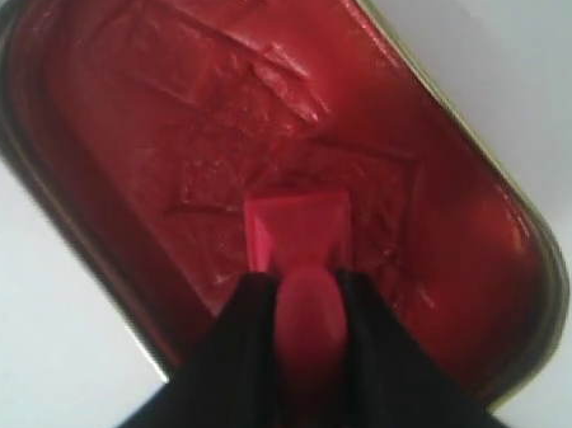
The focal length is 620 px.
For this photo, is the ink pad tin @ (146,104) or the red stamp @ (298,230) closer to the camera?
The red stamp.
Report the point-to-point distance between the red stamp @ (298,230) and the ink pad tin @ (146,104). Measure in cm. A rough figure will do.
6 centimetres.
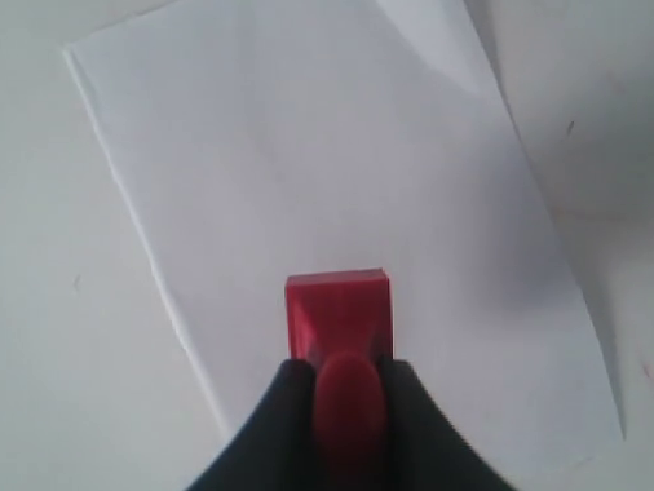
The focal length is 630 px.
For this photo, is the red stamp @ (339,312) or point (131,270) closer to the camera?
The red stamp @ (339,312).
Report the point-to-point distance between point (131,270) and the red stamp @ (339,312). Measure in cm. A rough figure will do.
8 centimetres.
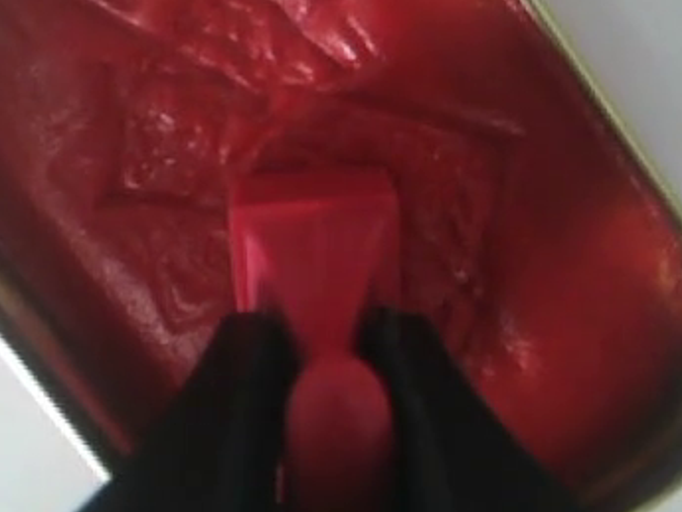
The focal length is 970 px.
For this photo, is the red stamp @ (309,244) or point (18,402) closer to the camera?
The red stamp @ (309,244).
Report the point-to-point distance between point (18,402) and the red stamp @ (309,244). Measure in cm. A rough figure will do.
7 centimetres.
